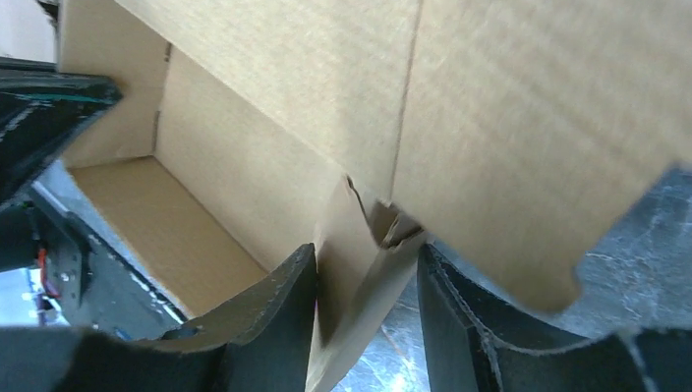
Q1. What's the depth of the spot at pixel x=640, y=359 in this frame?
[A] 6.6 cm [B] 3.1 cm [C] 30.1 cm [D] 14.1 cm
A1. B

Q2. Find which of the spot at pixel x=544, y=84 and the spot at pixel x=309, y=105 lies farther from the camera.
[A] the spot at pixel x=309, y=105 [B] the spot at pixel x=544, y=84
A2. A

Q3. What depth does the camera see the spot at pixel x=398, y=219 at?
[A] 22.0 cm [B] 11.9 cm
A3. B

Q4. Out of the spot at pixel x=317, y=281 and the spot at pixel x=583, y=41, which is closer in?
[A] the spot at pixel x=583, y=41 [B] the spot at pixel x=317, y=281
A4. A

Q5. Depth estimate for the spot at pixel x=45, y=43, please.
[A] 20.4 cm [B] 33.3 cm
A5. B

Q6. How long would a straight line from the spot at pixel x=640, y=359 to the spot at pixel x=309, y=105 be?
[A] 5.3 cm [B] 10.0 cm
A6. B

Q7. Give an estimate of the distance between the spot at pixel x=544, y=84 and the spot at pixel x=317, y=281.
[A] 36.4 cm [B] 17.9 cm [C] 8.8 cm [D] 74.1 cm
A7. C

